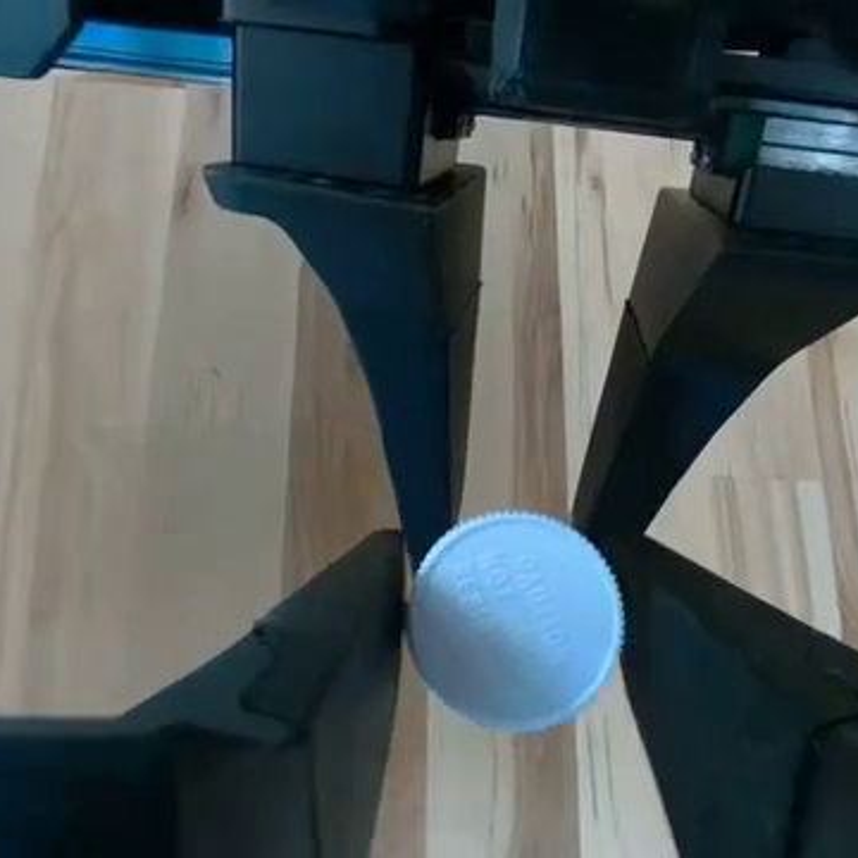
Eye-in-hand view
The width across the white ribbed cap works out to 2.4 cm.
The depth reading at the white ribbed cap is 8.9 cm.
